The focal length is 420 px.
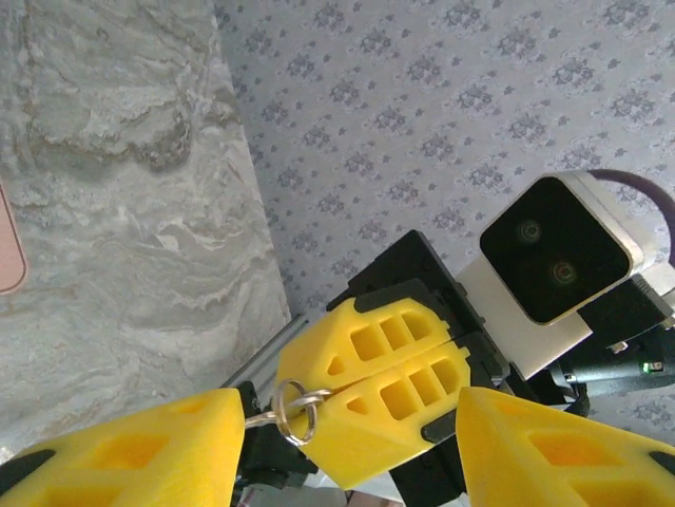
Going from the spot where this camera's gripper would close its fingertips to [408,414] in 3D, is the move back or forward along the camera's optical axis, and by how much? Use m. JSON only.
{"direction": "forward", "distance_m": 0.028}

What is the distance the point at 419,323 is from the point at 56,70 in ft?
1.423

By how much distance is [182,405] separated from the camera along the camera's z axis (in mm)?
81

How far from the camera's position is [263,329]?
656 millimetres

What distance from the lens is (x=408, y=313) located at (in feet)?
0.472

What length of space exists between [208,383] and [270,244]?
0.261 metres

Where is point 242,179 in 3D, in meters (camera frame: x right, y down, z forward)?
(-0.159, -0.118, 0.652)

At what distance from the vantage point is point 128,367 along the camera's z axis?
16.65 inches

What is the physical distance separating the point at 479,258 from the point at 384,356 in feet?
0.222

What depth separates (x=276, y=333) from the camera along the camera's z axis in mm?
692

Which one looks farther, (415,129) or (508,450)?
(415,129)

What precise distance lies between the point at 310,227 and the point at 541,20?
1.532 feet

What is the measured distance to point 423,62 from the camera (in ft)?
2.031

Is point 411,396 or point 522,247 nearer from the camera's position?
point 411,396

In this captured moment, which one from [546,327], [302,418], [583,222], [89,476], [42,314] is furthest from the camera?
[42,314]

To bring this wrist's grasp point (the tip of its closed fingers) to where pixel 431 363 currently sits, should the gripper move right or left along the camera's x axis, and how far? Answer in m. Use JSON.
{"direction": "right", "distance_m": 0.028}

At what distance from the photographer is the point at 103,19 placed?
17.53 inches

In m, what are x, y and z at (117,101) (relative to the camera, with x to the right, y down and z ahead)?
(-0.247, -0.167, 0.450)

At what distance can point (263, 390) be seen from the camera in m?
0.635

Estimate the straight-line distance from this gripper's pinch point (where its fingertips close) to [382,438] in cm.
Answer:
2.7

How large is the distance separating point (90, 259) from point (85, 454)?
39.5 cm

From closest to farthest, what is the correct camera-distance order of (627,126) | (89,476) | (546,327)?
(89,476)
(546,327)
(627,126)

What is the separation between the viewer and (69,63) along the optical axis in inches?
15.83

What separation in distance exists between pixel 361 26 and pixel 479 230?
0.366m

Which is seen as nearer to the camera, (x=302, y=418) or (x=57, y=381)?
(x=302, y=418)

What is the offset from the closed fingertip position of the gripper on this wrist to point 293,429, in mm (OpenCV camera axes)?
(-15, 13, 19)

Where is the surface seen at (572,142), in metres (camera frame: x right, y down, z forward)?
(0.326, -0.159, 0.583)
